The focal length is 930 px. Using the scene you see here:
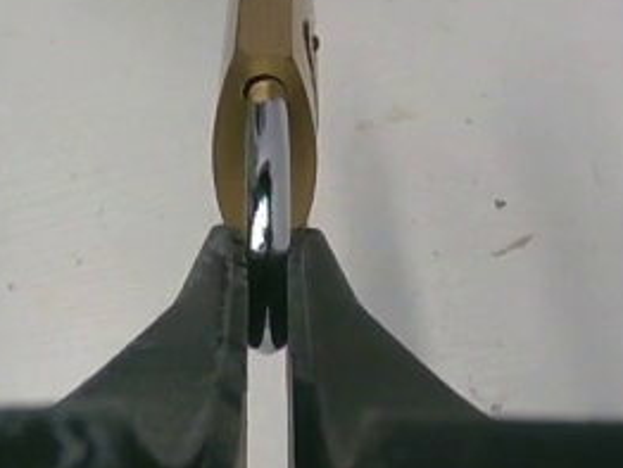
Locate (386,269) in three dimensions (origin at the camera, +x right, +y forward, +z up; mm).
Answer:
(27, 342, -12)

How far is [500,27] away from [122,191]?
16.4 centimetres

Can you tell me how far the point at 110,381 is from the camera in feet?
0.288

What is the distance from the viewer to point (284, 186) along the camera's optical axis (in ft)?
0.452

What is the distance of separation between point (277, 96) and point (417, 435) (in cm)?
10.8

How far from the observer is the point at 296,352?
9.6 cm

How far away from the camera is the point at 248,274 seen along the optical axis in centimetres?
12.3

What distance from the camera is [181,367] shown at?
91mm

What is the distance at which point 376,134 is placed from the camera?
358mm

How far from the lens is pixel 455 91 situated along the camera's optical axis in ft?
1.177

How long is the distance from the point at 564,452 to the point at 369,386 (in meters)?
0.052

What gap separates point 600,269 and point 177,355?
0.262 meters

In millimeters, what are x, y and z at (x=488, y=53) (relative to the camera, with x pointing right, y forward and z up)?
(69, 361, 71)

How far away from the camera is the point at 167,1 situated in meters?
0.392

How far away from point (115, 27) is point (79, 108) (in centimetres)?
4.0

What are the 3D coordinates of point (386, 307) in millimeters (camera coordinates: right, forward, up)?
(27, 338, -26)

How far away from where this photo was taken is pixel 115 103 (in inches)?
14.98
